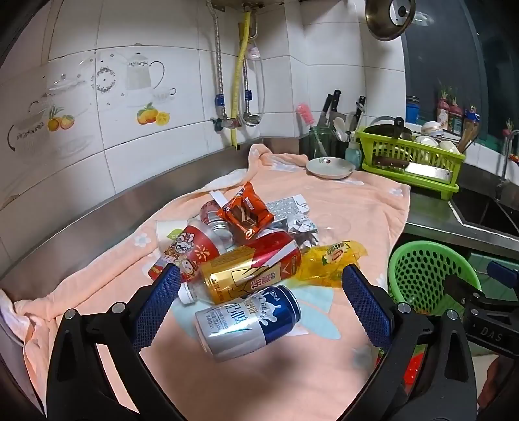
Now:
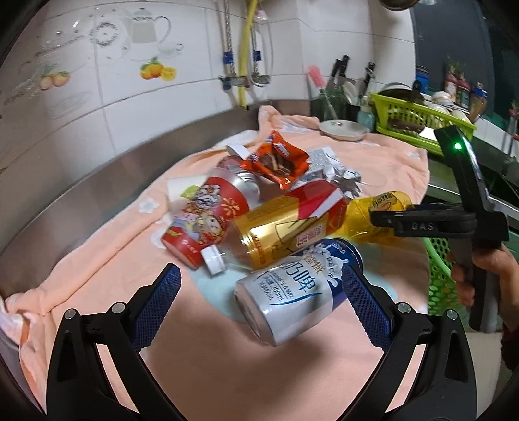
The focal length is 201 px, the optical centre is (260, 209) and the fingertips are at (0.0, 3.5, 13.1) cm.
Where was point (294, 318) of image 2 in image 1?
[229, 344]
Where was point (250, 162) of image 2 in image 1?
[224, 212]
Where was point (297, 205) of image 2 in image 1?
[252, 256]
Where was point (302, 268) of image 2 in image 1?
[239, 309]
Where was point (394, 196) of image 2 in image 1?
[347, 245]
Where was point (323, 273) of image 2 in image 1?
[256, 314]
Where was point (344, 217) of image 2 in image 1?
[299, 264]
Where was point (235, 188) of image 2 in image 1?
[207, 237]
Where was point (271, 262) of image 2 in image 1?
[227, 300]
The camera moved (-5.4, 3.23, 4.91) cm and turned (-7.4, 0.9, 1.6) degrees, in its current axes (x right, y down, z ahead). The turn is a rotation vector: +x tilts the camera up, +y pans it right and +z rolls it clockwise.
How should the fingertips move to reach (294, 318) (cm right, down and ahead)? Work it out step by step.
Same point in image 1: (229, 344)
Lens distortion: too large to triangulate
Depth: about 12.8 cm
Right of the camera: about 2.4 cm
Down from the camera: about 7.9 cm
Offset = (right, down, depth) - fingertips = (2.4, 7.9, 12.8) - (0.0, 3.5, 13.1) = (2.4, 4.4, -0.3) cm
If I closed now, would that point be between the fingertips? no
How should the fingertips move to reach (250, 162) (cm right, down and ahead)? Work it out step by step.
Same point in image 1: (224, 212)
Lens distortion: small
Corrected for the turn = (224, 212) rotated by (7.4, -0.9, -1.6) degrees = (220, 187)
Disparity in x = 220 - 250 = -30 px
Pixels from centre = 220 - 260 = -40 px
Depth = (focal length * move right - pixels from centre * move ahead) / disparity = (201 * (-5.4) - (-40) * 4.91) / (-30) = (-1085.4 - (-196.4)) / (-30) = -889 / (-30) = 29.6 cm
Right of the camera: about -1.6 cm
Down from the camera: about -7.1 cm
Offset = (right, down, depth) - fingertips = (-1.6, -7.1, 29.6) - (0.0, 3.5, 13.1) = (-1.6, -10.6, 16.5) cm
If I closed now, would that point be between the fingertips? no
